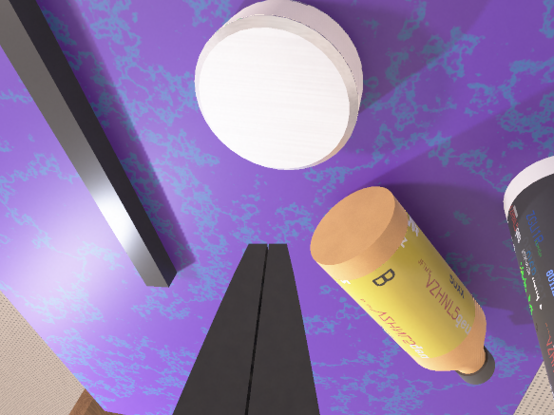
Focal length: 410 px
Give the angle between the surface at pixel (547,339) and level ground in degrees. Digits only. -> 90
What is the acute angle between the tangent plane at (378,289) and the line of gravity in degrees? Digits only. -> 82
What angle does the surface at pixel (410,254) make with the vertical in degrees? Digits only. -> 30
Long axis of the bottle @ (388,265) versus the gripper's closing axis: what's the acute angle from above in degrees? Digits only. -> 52
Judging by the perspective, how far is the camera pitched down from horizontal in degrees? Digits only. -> 45
